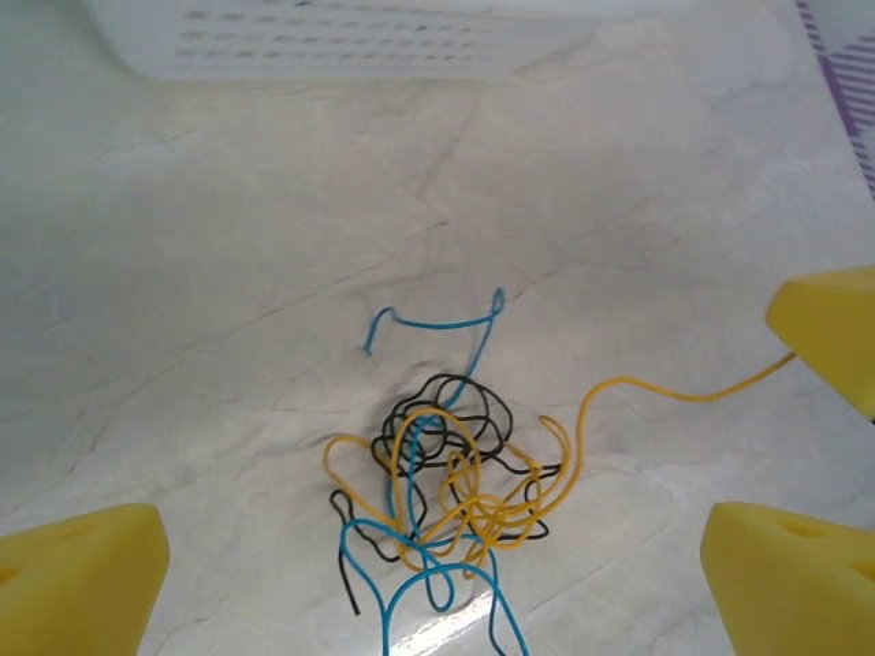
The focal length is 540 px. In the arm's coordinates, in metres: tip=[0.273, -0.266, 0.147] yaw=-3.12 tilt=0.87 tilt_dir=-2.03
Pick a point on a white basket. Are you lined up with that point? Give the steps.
White basket: pixel (168, 40)
Where the gripper would land if lowered vertically: (268, 512)
Offset right in the image: about -0.056 m
Offset up in the image: about 0.150 m
Image right, in the arm's axes = (cos(yaw), sin(yaw)) = (cos(-3.12), sin(-3.12)) = (-1.000, -0.022)
Image up, in the arm's axes = (-sin(yaw), cos(yaw)) = (0.022, -1.000)
Move = offset right * image right + offset up * image up = -0.056 * (-1.000, -0.022) + 0.150 * (0.022, -1.000) = (0.059, -0.149) m
Target = tip + move = (0.273, -0.266) + (0.059, -0.149) = (0.332, -0.415) m
Length of the move = sqrt(0.059^2 + (-0.149)^2) = 0.160 m
Lined up (within 0.02 m)? 0.160 >= 0.02, so no
